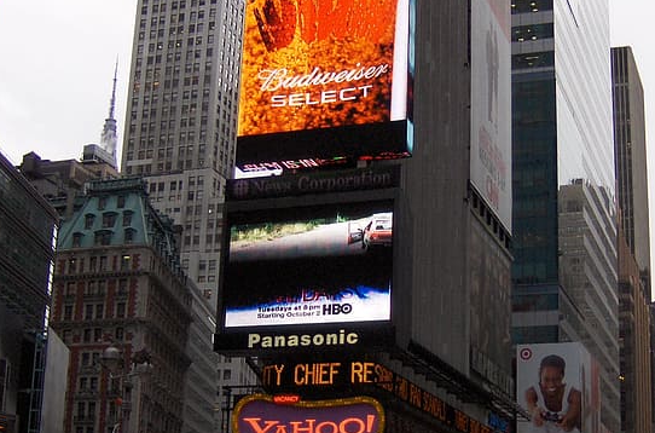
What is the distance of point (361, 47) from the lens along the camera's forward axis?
6251 centimetres

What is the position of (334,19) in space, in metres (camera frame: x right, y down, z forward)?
(0.40, -11.42, 63.64)

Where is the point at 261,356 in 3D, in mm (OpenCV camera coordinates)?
(-3554, 7562, 59177)

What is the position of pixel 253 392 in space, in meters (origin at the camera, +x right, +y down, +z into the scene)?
(-4.20, 9.97, 61.93)

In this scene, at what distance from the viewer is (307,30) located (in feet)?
210

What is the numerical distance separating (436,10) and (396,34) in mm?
11765

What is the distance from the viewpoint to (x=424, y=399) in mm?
63764

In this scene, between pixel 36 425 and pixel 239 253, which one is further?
pixel 36 425

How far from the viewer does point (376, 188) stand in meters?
58.9

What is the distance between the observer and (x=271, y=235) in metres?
59.8

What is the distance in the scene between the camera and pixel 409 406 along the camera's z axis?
204 ft

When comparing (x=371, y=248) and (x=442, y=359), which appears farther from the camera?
(x=442, y=359)

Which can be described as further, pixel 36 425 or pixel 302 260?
pixel 36 425

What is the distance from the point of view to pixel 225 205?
61881 mm

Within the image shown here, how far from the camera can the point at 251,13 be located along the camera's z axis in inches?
2598

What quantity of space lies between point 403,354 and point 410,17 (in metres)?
19.4

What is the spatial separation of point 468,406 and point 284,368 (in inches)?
937

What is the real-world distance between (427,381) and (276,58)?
22672 millimetres

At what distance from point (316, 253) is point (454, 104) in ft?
76.7

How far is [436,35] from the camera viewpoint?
237ft

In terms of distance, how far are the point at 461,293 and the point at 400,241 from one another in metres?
19.6
